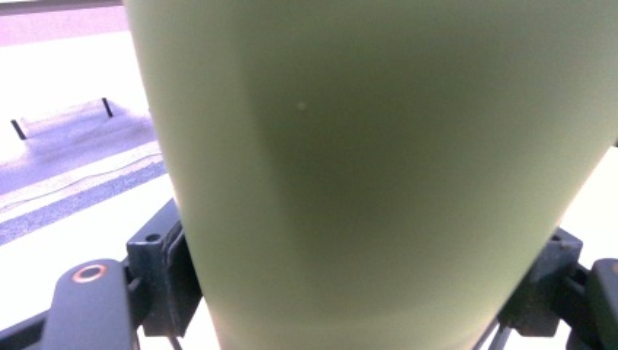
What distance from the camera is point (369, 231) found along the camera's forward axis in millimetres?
49

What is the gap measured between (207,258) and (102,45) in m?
1.472

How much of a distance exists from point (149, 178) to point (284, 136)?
4.926ft

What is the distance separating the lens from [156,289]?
0.226 feet

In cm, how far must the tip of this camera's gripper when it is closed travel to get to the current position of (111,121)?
206.0

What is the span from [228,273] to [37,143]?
80.97 inches

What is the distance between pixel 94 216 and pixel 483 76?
32.7 cm

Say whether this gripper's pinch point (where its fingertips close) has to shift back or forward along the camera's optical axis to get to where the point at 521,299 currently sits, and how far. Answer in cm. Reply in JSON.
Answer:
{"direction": "back", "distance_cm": 4.2}

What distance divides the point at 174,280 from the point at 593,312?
0.085 m

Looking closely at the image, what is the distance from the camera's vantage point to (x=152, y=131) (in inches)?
67.73

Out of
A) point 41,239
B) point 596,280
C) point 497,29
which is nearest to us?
point 497,29

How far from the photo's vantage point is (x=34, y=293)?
0.219 m

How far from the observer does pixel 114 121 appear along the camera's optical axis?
5.906 feet

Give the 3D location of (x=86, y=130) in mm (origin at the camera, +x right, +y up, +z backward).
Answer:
(-1212, 244, -1710)

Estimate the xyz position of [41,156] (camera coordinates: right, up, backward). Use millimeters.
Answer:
(-1277, 88, -1497)

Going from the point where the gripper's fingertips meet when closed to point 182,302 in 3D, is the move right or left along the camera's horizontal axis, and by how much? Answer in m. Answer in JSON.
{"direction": "left", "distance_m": 0.039}

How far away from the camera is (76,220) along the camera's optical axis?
0.276 m

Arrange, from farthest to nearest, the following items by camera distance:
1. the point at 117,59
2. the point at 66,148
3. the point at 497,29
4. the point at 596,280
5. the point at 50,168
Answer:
the point at 66,148
the point at 50,168
the point at 117,59
the point at 596,280
the point at 497,29

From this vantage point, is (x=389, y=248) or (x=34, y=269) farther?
(x=34, y=269)

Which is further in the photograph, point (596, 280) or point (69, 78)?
point (69, 78)

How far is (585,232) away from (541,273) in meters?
0.280

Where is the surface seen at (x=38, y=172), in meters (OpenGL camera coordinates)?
(-1.207, 0.011, -1.400)

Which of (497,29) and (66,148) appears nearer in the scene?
(497,29)

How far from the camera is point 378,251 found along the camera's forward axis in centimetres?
5.1

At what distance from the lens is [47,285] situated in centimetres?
22.5

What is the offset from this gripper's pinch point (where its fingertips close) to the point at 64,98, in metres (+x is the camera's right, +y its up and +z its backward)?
(-0.943, 0.301, -1.085)

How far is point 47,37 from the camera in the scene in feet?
3.533
